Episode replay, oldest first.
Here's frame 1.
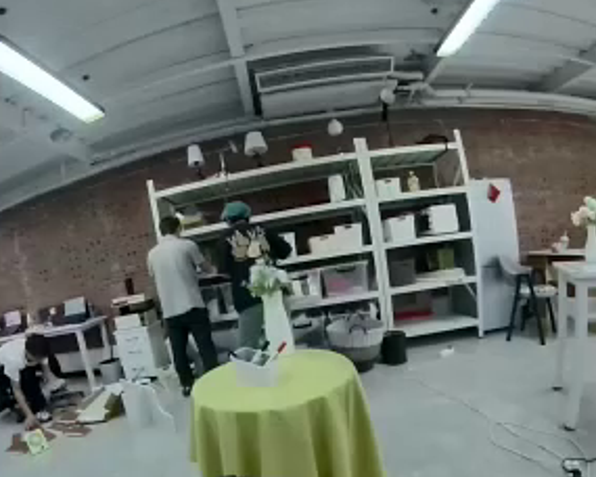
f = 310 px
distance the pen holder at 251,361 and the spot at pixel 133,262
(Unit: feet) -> 9.6 feet
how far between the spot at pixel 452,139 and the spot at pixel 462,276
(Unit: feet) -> 5.3 feet
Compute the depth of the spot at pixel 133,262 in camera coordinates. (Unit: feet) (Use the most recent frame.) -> 10.7 feet
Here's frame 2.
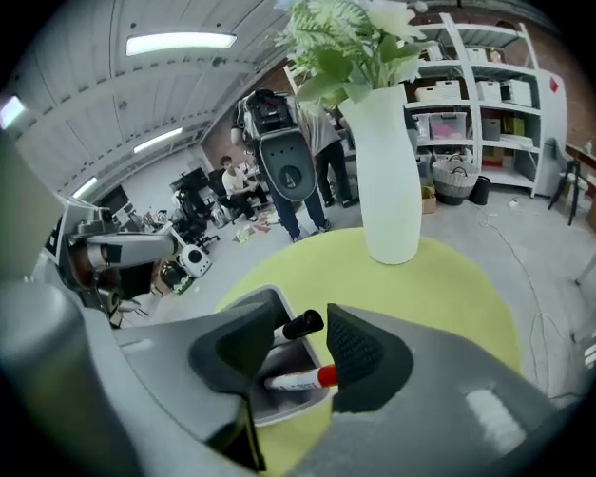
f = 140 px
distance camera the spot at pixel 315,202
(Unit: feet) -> 4.1 feet
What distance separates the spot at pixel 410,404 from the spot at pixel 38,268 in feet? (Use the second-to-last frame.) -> 13.9 feet
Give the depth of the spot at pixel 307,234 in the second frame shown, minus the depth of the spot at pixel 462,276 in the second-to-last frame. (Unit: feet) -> -4.4 feet
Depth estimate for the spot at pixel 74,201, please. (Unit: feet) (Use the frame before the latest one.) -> 10.8 feet
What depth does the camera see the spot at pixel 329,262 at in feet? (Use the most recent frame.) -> 0.9 feet
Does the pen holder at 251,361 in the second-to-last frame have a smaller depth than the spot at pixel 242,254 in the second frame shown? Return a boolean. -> true
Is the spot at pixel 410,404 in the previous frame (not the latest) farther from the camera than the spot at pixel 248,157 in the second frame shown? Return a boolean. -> false
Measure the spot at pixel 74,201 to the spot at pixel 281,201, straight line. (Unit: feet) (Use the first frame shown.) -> 8.0 feet
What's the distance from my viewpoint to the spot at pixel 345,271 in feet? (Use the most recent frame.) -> 0.8 feet
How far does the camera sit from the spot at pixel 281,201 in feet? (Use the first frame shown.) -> 11.0 feet
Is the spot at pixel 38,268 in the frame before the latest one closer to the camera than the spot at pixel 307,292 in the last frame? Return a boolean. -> false
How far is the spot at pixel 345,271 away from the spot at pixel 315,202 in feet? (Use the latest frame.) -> 3.6 feet
